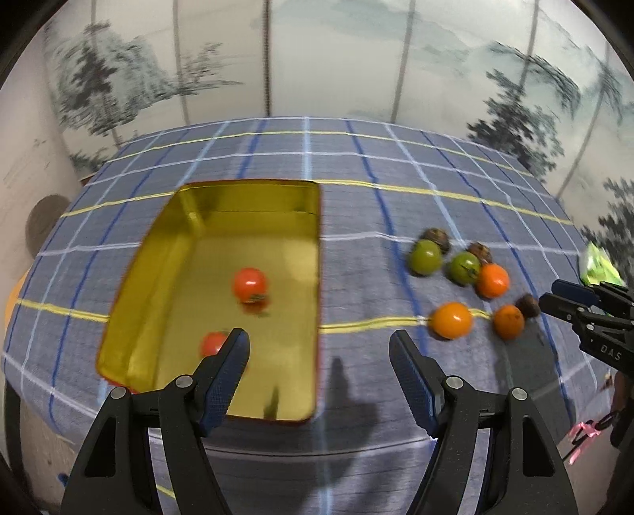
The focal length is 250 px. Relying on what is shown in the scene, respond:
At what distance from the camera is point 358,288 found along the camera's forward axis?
23.4cm

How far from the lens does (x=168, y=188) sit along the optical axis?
33.9 centimetres

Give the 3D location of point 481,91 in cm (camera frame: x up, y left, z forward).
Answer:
(66.6, -64.2, 62.8)

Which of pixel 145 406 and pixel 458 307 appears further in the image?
pixel 458 307

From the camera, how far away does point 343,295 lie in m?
0.229

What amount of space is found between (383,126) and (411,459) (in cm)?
66.0

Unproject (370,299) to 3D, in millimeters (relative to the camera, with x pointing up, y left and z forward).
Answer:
(-40, -51, 226)

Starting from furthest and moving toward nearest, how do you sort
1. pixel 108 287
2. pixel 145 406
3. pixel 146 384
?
1. pixel 108 287
2. pixel 146 384
3. pixel 145 406

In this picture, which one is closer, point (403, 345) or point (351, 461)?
point (403, 345)

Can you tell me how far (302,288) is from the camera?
23.2 centimetres

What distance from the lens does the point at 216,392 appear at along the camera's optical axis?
0.070 metres

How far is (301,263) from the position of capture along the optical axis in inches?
9.92

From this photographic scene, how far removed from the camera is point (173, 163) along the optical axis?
396 mm

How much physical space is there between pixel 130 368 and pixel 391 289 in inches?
10.46

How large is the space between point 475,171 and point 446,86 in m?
0.542

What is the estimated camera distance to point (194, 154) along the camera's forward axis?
416 millimetres

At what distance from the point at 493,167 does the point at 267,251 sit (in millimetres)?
612

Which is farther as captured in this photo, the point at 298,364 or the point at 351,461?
the point at 298,364

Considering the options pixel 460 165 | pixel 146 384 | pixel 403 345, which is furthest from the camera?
pixel 460 165

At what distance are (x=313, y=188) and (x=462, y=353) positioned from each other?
232 mm

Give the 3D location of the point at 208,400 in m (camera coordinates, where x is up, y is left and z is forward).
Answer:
(-0.046, 0.035, 0.063)

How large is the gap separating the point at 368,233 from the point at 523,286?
9.23 inches

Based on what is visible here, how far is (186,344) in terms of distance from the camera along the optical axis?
0.612ft
